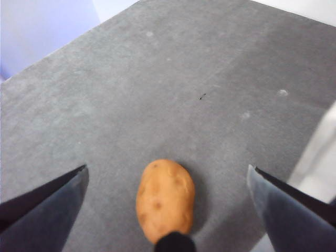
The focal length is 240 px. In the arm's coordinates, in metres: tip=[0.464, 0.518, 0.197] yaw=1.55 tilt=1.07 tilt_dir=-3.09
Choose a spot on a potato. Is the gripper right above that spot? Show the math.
Potato: at (165, 200)
Where the gripper would land: (186, 234)
Gap right in the picture ≈ -0.018 m
Gap up in the picture ≈ 0.028 m
Picture right, in the arm's axes = (cos(yaw), sin(yaw)) = (cos(1.55), sin(1.55)) = (0.021, 1.000)
Picture up, in the arm's axes = (-sin(yaw), cos(yaw)) = (-1.000, 0.021)
Move = gap right × picture right + gap up × picture up = -0.018 × (0.021, 1.000) + 0.028 × (-1.000, 0.021) = (-0.028, -0.017) m
New position = tip + move = (0.464, 0.518) + (-0.028, -0.017) = (0.436, 0.501) m
Distance to move = √((-0.028)² + (-0.017)²) = 0.033 m
Lined up (within 0.02 m)? 0.033 ≥ 0.02, so no
